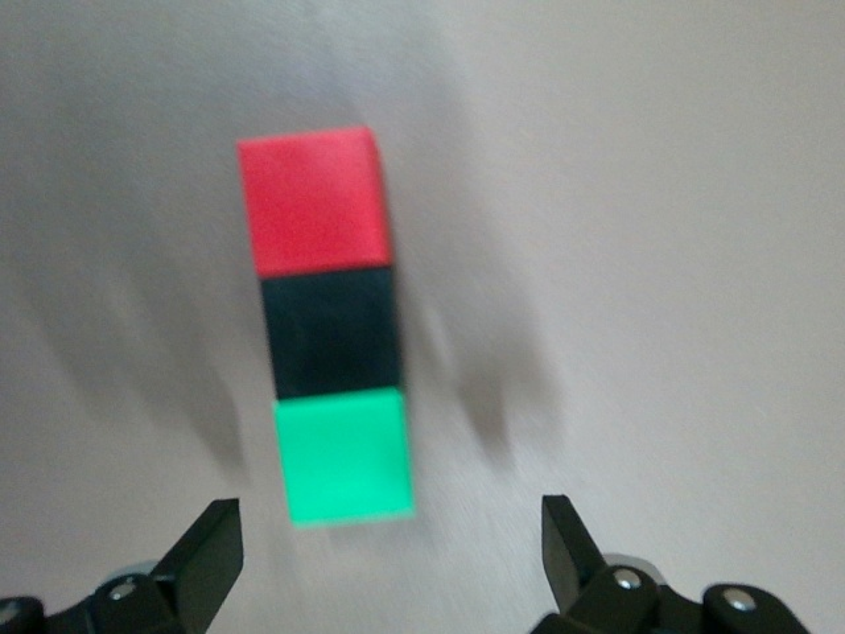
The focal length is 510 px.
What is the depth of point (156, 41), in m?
0.16
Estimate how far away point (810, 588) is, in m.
0.19
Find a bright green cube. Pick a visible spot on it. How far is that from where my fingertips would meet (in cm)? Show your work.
Where the fingertips would meet: pixel (392, 505), depth ~ 16.4 cm
Bright green cube: pixel (341, 441), depth ~ 13.5 cm
Forward = object depth - fingertip depth = 13.5 - 16.4 = -2.9 cm
Right of the fingertips ~ -1.1 cm
Down from the fingertips ~ -2.7 cm
Total distance = sqrt(forward**2 + right**2 + down**2) = sqrt((-2.9)**2 + (-1.1)**2 + (-2.7)**2) = 4.1 cm
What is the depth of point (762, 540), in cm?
18.8
